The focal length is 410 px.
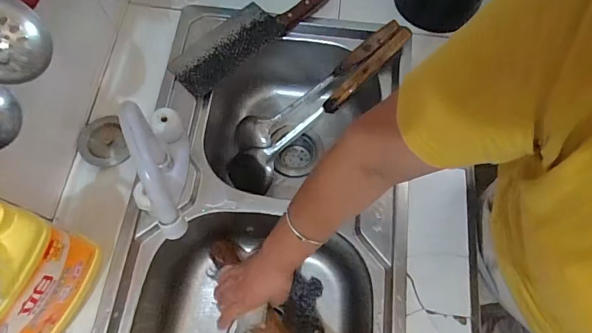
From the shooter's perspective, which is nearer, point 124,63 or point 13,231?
point 13,231

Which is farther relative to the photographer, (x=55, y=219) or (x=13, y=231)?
(x=55, y=219)

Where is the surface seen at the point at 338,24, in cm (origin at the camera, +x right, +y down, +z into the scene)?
(7.0, -23.9, 69.1)

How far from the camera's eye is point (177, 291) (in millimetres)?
705

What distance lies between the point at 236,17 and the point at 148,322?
19.59 inches

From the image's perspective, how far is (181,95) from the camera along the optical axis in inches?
24.97

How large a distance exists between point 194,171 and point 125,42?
24.5cm

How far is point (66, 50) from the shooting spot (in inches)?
22.36

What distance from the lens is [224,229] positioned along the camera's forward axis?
71.6 cm

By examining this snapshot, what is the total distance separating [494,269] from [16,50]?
60.7 cm

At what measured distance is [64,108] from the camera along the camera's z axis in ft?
2.007

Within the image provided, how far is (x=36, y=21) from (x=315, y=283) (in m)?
0.537

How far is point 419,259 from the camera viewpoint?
563 millimetres

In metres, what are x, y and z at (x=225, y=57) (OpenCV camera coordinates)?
(-0.114, -0.176, 0.666)

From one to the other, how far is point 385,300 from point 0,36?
0.537 m

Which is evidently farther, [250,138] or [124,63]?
[250,138]

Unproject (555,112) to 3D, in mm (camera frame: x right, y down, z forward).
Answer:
(147, -31, 233)

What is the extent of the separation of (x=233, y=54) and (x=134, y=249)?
33.0 centimetres

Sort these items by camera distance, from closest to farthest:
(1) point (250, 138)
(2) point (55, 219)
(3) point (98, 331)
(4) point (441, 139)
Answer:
(4) point (441, 139), (3) point (98, 331), (2) point (55, 219), (1) point (250, 138)

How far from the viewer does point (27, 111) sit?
584 mm

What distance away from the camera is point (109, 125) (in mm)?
628

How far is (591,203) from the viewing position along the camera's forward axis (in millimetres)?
249

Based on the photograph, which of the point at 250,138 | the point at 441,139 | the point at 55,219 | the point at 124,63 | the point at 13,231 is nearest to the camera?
the point at 441,139
